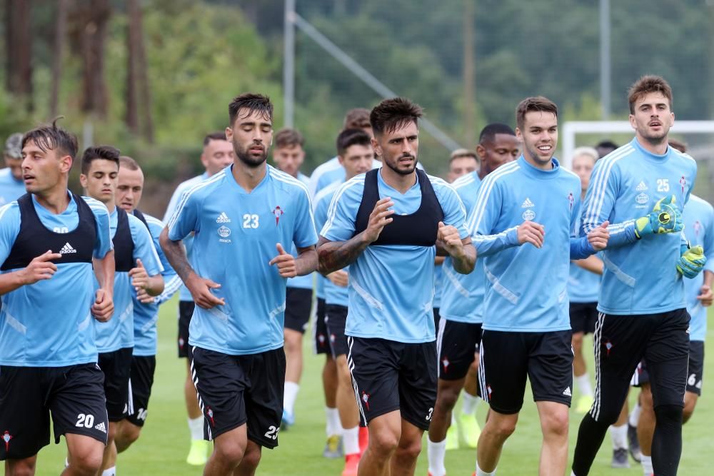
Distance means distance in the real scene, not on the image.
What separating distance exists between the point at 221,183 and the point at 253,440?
1519 millimetres

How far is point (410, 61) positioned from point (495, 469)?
49.4 meters

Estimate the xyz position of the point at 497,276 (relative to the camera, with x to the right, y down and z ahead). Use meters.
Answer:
(0.89, 0.24, 15.04)

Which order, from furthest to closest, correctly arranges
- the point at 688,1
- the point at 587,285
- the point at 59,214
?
1. the point at 688,1
2. the point at 587,285
3. the point at 59,214

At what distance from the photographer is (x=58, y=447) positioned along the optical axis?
2052 cm

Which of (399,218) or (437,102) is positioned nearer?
(399,218)

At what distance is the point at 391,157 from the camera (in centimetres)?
1410

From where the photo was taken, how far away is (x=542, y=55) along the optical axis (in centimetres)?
6731

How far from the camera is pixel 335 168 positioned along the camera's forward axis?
2202 centimetres

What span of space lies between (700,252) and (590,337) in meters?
20.0

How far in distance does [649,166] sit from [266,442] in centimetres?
316

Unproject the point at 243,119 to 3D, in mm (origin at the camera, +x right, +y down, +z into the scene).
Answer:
(-656, -683, 13695)

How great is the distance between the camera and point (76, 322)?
13.5 meters

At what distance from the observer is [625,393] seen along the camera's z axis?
50.7 ft

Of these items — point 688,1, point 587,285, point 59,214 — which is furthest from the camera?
point 688,1

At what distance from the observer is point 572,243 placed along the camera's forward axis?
1535 centimetres

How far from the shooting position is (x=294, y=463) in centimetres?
1933

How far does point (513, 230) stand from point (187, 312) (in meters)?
6.00

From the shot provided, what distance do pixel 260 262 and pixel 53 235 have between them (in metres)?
1.21

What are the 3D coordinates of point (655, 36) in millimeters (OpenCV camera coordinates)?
(8094, -5487, 64562)

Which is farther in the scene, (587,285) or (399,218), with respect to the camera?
(587,285)

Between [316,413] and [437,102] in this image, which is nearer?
[316,413]

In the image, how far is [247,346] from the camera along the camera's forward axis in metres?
13.6
